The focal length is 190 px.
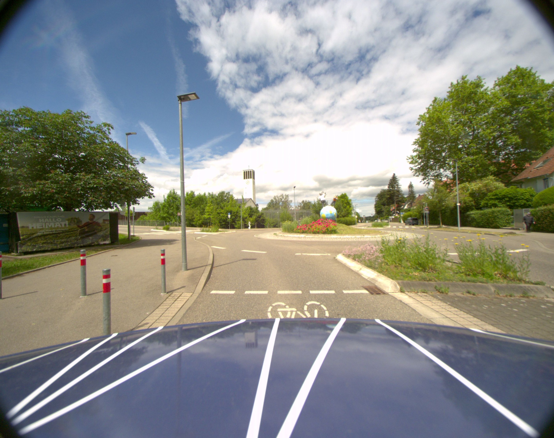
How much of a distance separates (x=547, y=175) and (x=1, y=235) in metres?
44.1

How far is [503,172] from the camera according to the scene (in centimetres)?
3123

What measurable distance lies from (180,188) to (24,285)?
4612mm

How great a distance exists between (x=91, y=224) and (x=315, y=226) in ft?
52.7

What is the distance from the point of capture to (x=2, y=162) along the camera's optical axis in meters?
9.85

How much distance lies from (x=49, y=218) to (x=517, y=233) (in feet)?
110

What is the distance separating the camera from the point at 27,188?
843 centimetres

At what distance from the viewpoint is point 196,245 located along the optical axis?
41.4 ft

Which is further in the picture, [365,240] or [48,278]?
[365,240]

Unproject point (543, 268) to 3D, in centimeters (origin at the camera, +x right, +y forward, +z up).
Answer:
(826, 606, -147)

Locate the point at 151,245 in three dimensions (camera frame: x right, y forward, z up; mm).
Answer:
(-8544, 13095, -1607)

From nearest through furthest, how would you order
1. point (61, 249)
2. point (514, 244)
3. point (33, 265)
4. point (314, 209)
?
point (33, 265) < point (61, 249) < point (514, 244) < point (314, 209)

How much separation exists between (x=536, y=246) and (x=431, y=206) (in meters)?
19.6

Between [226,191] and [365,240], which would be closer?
[365,240]

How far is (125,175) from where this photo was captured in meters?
10.7

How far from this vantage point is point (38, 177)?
31.0ft

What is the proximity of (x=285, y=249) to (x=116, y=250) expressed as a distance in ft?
30.0

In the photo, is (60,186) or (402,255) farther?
(60,186)

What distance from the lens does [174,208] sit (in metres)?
45.5

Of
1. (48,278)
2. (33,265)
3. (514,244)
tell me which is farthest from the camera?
(514,244)

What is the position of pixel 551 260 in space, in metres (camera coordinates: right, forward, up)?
(10.07, 7.17, -1.45)

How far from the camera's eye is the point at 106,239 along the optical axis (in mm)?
11768

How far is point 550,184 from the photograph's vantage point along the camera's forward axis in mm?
20801
